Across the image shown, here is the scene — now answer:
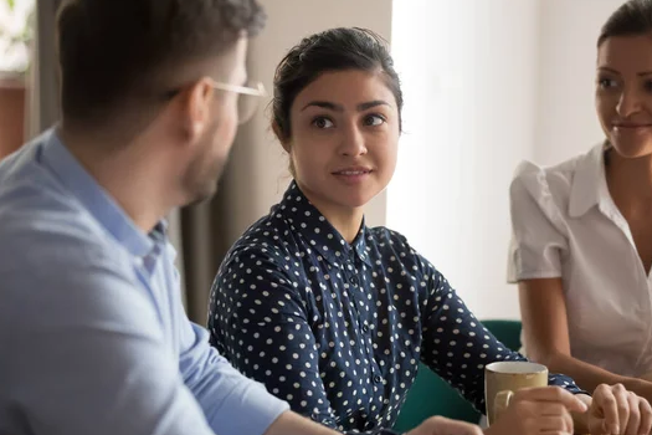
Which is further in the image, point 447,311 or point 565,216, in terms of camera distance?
point 565,216

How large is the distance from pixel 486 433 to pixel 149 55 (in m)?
0.71

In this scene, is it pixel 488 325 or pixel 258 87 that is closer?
pixel 258 87

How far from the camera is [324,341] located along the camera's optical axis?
157 cm

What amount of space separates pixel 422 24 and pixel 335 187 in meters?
1.43

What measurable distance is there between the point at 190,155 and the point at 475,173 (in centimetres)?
249

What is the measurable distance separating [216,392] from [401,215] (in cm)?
169

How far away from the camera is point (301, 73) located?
169 cm

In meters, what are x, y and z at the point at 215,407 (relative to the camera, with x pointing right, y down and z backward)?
(-0.15, 0.26, -1.28)

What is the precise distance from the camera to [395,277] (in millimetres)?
1741

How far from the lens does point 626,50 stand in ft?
6.72

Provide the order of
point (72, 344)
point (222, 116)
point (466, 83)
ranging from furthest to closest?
point (466, 83), point (222, 116), point (72, 344)

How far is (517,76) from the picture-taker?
11.8 ft

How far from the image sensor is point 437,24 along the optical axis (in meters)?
3.07

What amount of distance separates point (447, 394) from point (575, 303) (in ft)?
1.29

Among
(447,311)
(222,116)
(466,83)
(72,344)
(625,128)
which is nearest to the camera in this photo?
(72,344)

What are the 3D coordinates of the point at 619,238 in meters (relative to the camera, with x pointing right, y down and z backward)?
(0.66, 0.05, -2.12)

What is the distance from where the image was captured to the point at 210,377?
1.31 m

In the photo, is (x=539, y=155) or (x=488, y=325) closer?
(x=488, y=325)

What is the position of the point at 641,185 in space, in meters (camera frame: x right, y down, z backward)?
(0.73, -0.07, -2.17)

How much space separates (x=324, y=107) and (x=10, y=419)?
0.89m

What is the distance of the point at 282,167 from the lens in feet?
9.87

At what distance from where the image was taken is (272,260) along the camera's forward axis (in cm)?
156
